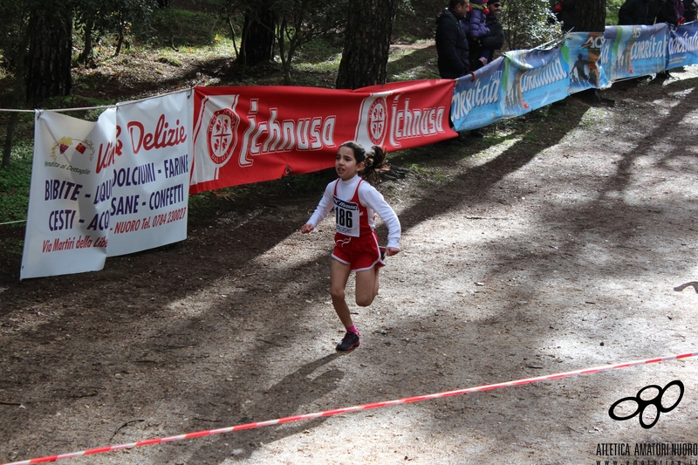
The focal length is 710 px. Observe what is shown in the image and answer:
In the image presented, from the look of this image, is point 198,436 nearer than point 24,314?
Yes

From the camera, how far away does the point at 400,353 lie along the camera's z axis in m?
5.87

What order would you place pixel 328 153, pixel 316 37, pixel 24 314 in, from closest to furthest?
pixel 24 314, pixel 328 153, pixel 316 37

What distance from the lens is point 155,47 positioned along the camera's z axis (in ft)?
53.6

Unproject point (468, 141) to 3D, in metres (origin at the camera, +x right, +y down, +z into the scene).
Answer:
(2.29, -1.73, 13.55)

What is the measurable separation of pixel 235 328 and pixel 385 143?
17.8ft

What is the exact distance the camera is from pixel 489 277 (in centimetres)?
771

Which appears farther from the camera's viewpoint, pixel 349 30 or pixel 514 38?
pixel 514 38

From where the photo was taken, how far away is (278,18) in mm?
14414

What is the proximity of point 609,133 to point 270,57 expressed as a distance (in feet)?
24.9

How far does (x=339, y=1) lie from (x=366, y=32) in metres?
2.34

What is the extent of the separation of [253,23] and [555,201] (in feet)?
26.3

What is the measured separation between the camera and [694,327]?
6.40 meters

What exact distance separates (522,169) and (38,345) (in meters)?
8.87

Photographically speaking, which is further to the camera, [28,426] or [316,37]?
[316,37]

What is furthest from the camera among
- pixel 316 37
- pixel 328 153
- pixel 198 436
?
pixel 316 37

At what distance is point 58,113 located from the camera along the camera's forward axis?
21.4 ft

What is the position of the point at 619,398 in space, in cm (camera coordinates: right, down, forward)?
(195, 119, 510)

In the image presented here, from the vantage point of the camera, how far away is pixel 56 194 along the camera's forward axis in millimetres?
6598

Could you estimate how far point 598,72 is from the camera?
55.5ft

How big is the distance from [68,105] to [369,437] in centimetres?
899

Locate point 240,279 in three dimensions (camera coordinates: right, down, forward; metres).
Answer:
(-1.12, 0.49, 7.32)

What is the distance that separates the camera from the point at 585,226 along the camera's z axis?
377 inches
